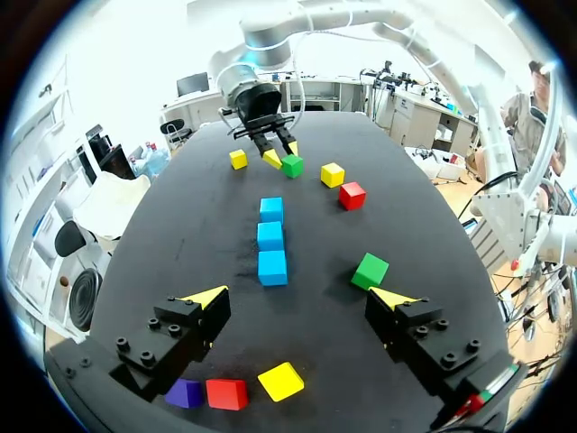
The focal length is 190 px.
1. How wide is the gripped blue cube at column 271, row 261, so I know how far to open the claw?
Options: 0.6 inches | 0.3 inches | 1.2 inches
1.2 inches
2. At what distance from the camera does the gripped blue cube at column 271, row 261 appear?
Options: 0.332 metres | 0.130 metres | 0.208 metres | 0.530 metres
0.208 metres
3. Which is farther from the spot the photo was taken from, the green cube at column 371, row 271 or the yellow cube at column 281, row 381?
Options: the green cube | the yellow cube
the green cube
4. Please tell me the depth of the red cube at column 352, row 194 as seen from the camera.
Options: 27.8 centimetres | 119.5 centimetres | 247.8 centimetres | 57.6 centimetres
27.8 centimetres
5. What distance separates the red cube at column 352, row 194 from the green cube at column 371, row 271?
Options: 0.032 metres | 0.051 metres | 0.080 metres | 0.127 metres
0.127 metres
